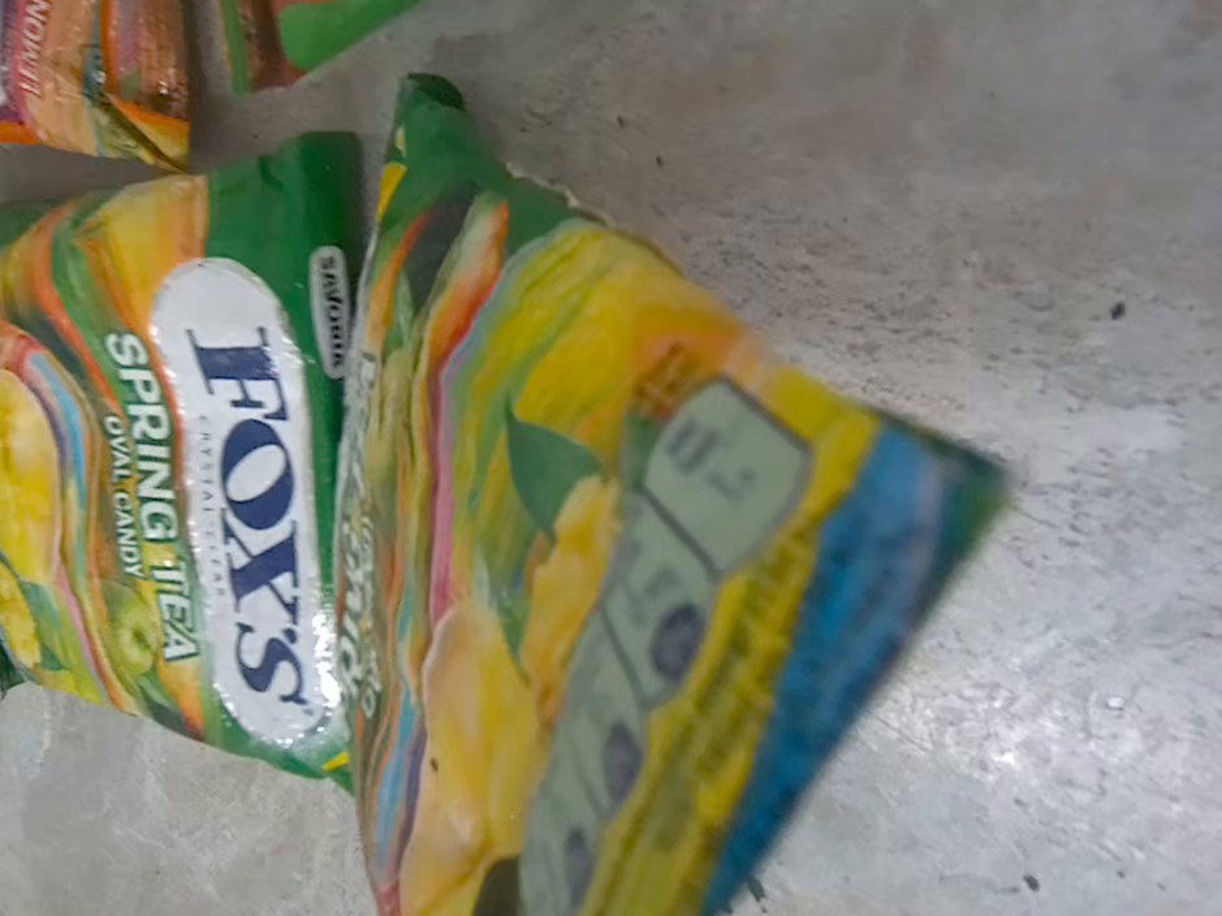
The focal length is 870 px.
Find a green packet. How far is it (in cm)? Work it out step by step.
Pixel: (124, 325)
Opposite edges: (117, 190), (117, 708)
Span in the image = 708 - 190 = 518 px
Physical span ≈ 11.5 cm
Distance from the camera = focal length × physical span / span in the image = 870 × 11.5 / 518 = 19.3 cm
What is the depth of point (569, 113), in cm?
15.6
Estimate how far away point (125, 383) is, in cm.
18.5
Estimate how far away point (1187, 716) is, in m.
0.131
